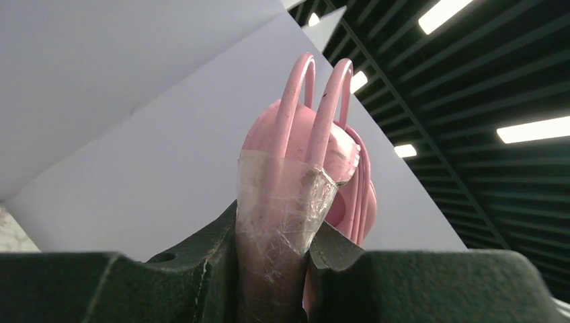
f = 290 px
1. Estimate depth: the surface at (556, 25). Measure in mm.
About 1346 mm.
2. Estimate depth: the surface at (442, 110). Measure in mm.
About 2297 mm.
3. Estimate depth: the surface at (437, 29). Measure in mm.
About 1823 mm.
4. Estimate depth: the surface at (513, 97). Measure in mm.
About 1733 mm.
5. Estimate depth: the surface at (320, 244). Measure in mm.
About 85 mm.
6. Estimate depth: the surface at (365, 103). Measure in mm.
About 3023 mm.
